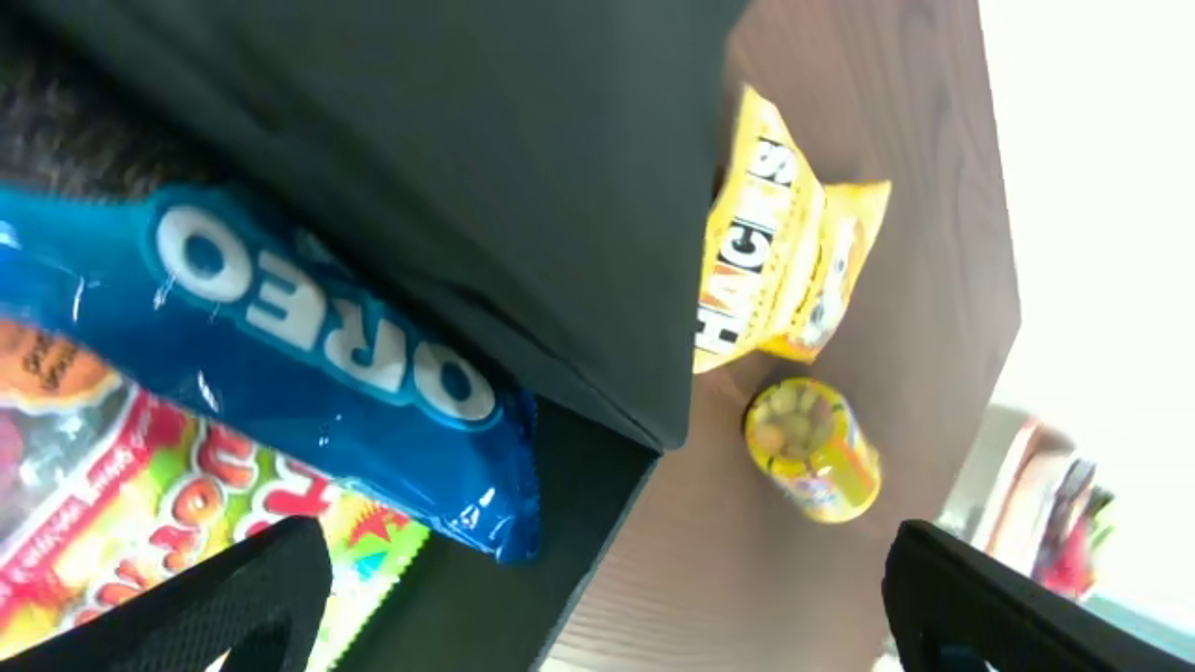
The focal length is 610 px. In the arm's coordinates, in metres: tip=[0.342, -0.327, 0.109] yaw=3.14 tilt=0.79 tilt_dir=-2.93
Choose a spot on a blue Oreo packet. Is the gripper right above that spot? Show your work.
Blue Oreo packet: at (196, 290)
Spot straight below the gripper: (421, 436)
Gap right in the picture ≈ -0.034 m
Gap up in the picture ≈ 0.036 m
Picture right, in the arm's axes = (cos(yaw), sin(yaw)) = (cos(3.14), sin(3.14)) = (-1.000, 0.002)
Picture up, in the arm's axes = (-sin(yaw), cos(yaw)) = (-0.002, -1.000)
Move = gap right × picture right + gap up × picture up = -0.034 × (-1.000, 0.002) + 0.036 × (-0.002, -1.000) = (0.034, -0.036) m
Goal = tip + move = (0.342, -0.327) + (0.034, -0.036) = (0.376, -0.363) m
Length of the move = √(0.034² + (-0.036)²) = 0.050 m
Lined up (within 0.02 m)? 0.050 ≥ 0.02, so no
